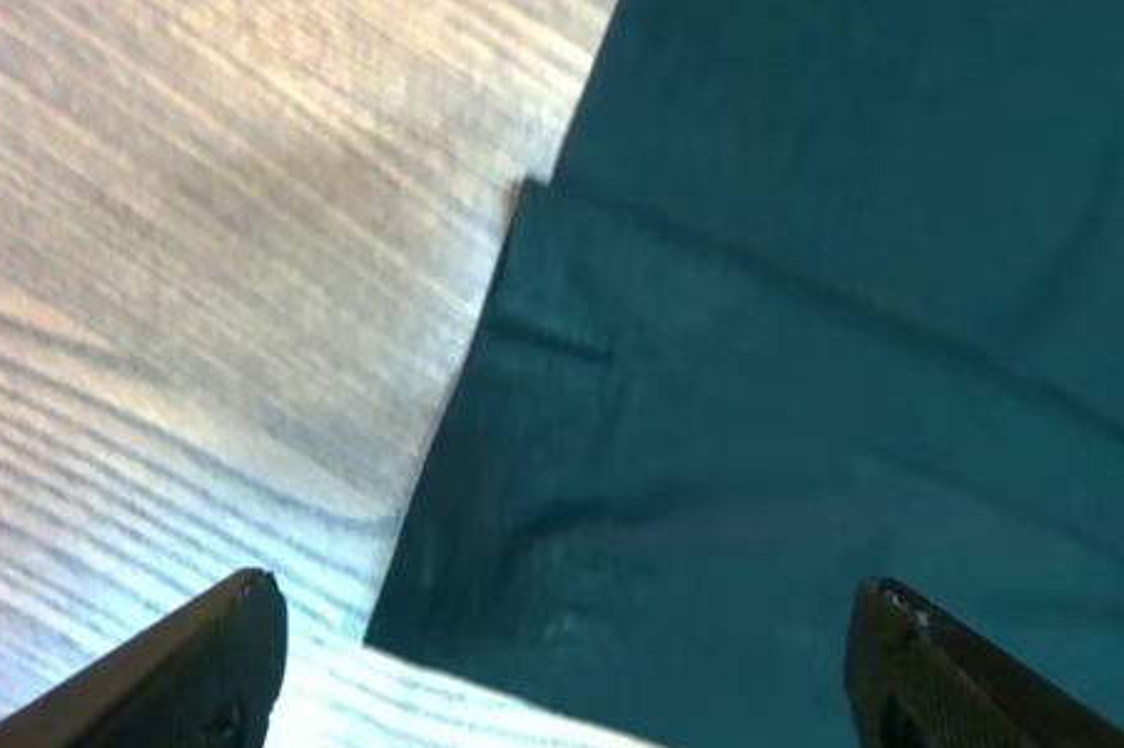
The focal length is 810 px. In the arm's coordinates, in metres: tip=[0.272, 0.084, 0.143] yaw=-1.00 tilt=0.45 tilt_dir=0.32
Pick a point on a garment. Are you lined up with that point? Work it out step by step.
Garment: at (925, 317)
Going straight down, the gripper lands at: (505, 429)
Error right in the image ≈ 0.136 m
Error up in the image ≈ 0.035 m
Image right, in the arm's axes = (cos(yaw), sin(yaw)) = (cos(-1.00), sin(-1.00)) = (0.540, -0.841)
Image up, in the arm's axes = (-sin(yaw), cos(yaw)) = (0.841, 0.540)
Move = error right × image right + error up × image up = 0.136 × (0.540, -0.841) + 0.035 × (0.841, 0.540) = (0.103, -0.095) m
Goal = tip + move = (0.272, 0.084) + (0.103, -0.095) = (0.375, -0.011) m
Length of the move = √(0.103² + (-0.095)²) = 0.140 m
Lined up (within 0.02 m)? 0.140 ≥ 0.02, so no
